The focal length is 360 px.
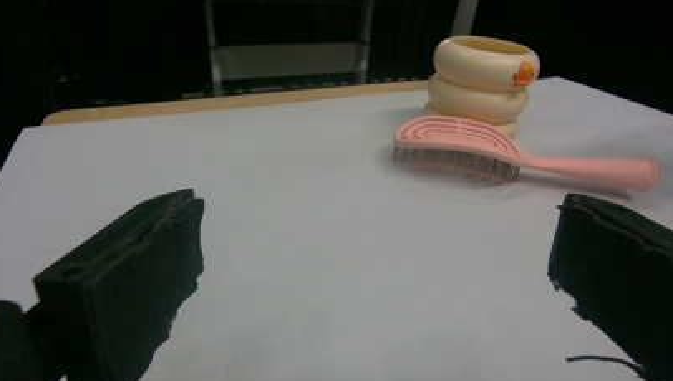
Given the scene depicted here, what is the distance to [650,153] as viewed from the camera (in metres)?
0.406

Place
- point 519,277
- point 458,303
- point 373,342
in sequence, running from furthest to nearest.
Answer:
point 519,277, point 458,303, point 373,342

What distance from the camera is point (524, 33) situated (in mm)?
1250

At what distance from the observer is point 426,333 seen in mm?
190

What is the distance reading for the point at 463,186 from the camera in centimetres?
31.9

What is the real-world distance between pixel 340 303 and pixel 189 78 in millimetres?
1672

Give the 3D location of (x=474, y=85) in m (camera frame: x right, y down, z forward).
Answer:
(0.132, -0.100, 0.340)

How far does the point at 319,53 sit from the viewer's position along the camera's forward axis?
1831 millimetres

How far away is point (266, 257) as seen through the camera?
0.754 ft

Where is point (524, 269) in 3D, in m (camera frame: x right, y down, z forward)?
(0.125, 0.052, 0.237)

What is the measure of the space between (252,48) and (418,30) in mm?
872

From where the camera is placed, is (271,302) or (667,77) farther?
(667,77)

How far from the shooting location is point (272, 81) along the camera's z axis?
182.8 cm

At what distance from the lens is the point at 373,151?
0.362 metres

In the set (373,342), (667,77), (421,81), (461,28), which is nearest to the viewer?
(373,342)

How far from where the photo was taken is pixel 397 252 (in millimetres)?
242

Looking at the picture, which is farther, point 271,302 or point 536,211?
point 536,211

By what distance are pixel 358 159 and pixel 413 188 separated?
0.063 metres

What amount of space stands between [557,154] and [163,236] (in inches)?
16.58

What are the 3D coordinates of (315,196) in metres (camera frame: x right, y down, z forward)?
(-0.017, 0.005, 0.291)

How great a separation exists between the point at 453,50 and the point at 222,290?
0.298m

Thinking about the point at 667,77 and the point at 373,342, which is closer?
the point at 373,342

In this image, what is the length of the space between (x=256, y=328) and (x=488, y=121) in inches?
11.49
